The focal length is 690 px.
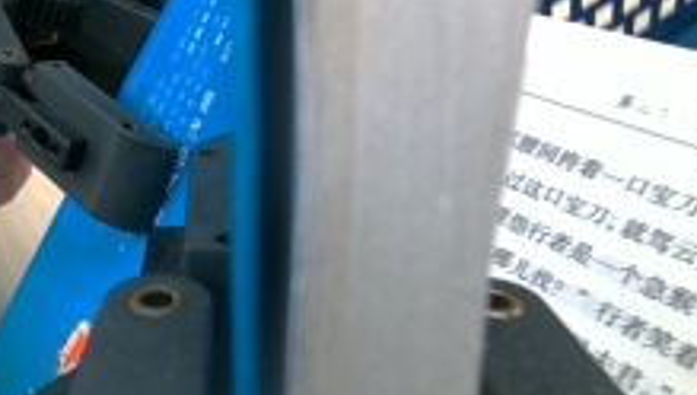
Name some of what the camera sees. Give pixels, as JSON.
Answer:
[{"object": "page block", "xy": [408, 87]}]

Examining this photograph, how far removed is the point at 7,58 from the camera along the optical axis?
149 mm

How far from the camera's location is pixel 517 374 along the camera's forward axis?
66 millimetres

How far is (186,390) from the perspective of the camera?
0.058m

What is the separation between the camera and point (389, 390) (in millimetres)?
55

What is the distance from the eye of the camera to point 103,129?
5.54 inches

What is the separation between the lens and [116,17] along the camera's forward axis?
206 millimetres

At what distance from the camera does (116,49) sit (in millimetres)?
210

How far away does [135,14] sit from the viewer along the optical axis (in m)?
0.205
